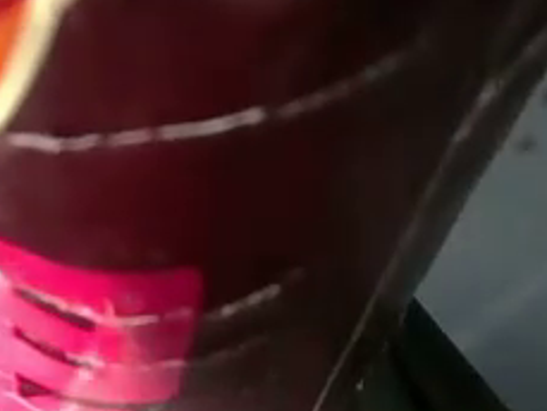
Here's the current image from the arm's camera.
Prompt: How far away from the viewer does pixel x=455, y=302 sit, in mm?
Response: approximately 305 millimetres

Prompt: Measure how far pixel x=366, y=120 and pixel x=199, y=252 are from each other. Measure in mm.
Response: approximately 12 millimetres

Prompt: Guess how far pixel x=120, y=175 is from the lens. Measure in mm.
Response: approximately 42 millimetres

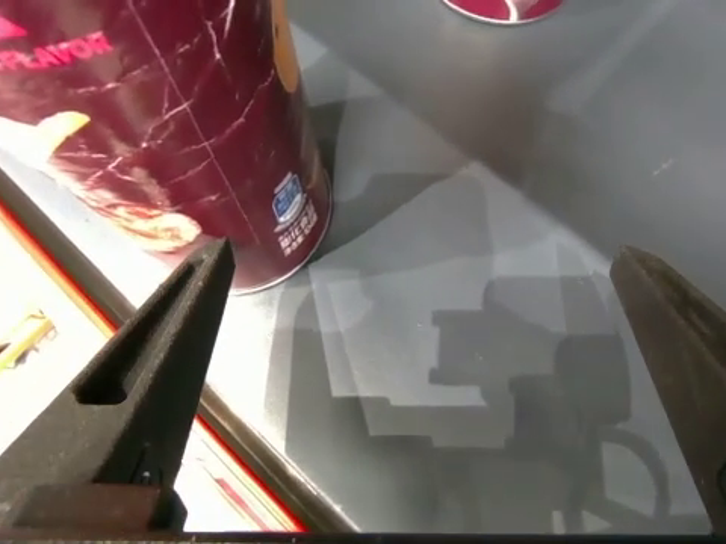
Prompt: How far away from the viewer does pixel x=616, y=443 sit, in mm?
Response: approximately 162 millimetres

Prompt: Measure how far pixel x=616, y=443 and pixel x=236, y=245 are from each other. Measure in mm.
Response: approximately 139 millimetres

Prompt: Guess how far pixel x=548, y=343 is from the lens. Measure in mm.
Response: approximately 174 millimetres

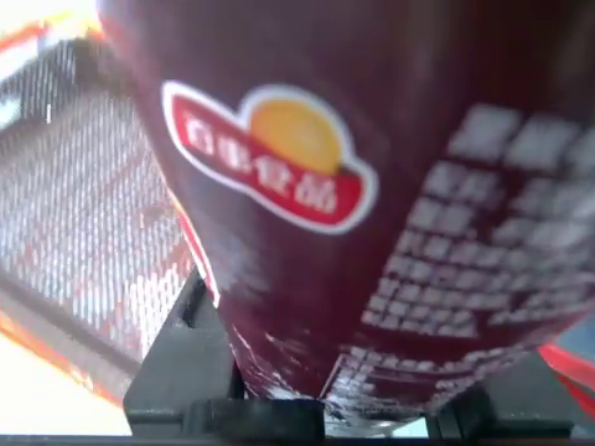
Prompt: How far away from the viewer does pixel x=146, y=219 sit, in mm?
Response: approximately 506 millimetres

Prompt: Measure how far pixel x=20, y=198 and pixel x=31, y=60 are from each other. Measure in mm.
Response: approximately 196 millimetres

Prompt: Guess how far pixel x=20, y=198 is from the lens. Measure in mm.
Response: approximately 515 millimetres

